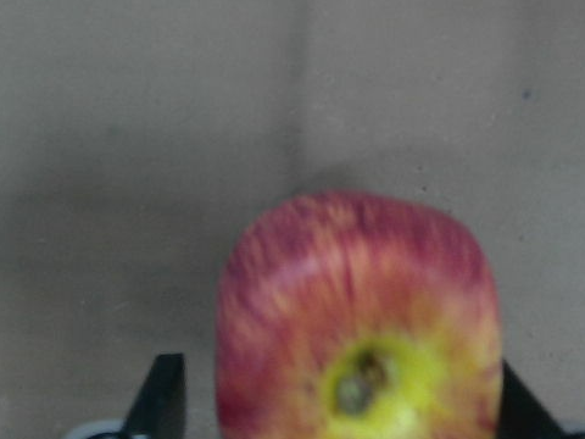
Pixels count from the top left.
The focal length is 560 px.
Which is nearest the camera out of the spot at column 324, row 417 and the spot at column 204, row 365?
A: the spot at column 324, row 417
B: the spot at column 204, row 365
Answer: A
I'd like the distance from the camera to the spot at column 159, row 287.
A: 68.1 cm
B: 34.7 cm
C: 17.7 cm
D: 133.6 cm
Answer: C
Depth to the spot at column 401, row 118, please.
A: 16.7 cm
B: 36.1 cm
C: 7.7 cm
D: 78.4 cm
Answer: A
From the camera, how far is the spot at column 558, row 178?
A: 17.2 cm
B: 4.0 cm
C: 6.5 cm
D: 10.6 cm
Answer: A
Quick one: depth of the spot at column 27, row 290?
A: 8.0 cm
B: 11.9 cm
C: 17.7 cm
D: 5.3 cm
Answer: C
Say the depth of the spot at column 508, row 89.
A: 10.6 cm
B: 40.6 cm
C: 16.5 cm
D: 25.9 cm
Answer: C
